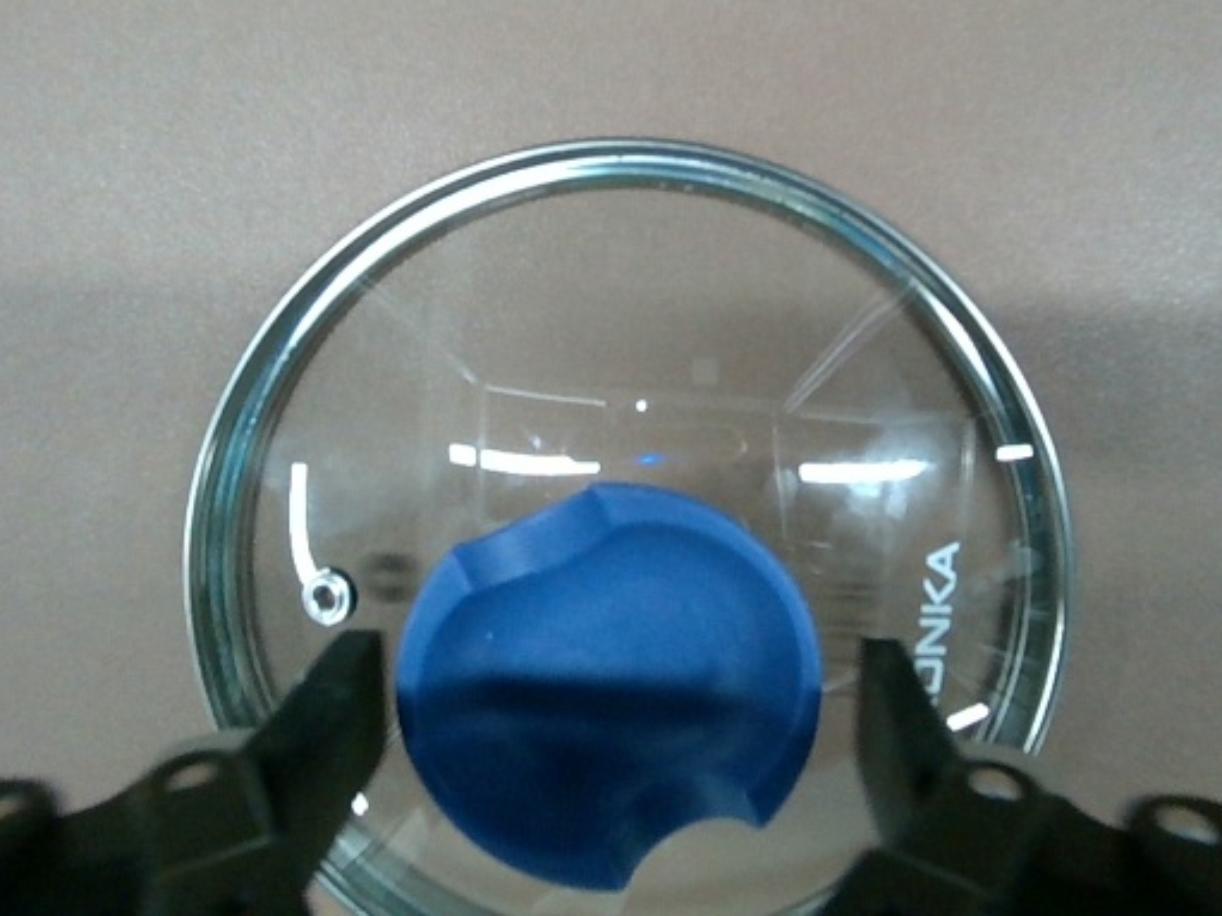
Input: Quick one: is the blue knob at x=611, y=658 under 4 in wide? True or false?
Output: True.
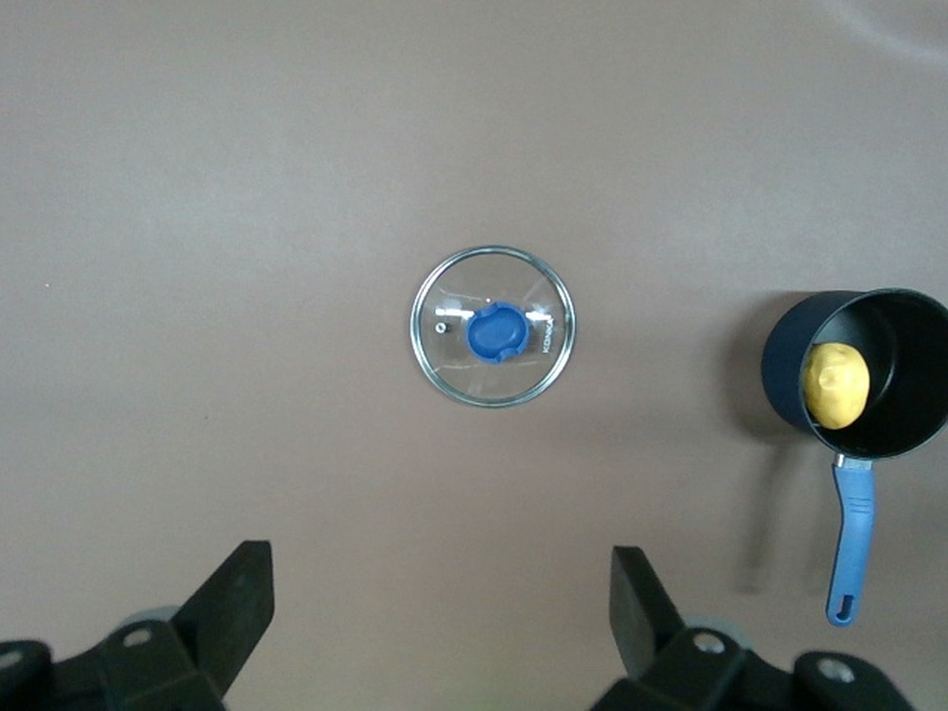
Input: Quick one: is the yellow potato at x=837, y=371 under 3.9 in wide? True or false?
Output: True.
